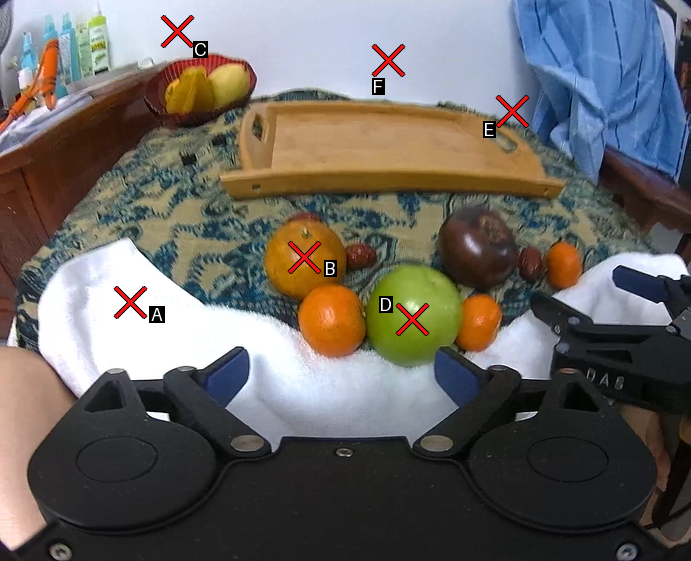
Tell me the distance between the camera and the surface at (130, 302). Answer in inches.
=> 7.6 inches
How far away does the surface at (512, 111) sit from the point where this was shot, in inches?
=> 30.4 inches
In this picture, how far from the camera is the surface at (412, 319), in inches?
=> 6.7 inches
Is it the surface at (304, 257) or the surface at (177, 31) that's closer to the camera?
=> the surface at (304, 257)
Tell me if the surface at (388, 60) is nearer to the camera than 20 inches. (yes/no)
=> no
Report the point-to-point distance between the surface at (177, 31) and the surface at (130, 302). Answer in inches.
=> 30.3 inches
